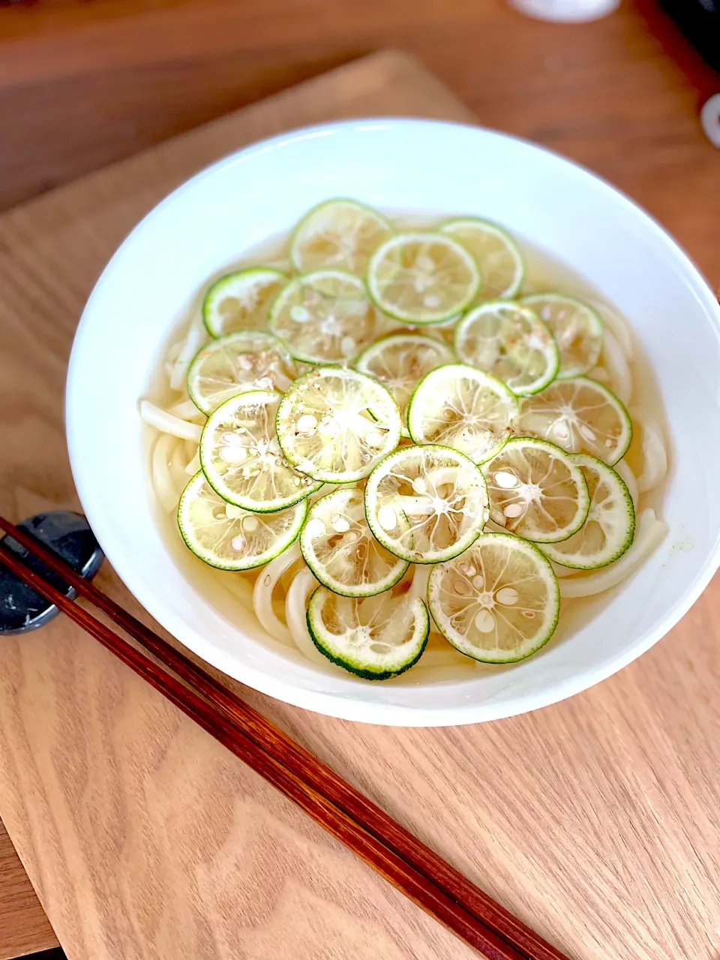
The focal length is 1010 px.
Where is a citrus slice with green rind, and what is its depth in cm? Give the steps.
Pixel: (496, 599)
Edges: (428, 597), (559, 602)
Apparent size = √((559 − 428)² + (602 − 597)²) = 131 px
Real size ≈ 4.0 cm
Depth = focal length × real size ÷ apparent size = 1010 × 4.0 ÷ 131 = 30.8 cm
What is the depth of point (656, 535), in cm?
30.6
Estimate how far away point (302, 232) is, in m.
0.360
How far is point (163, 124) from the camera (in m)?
0.409
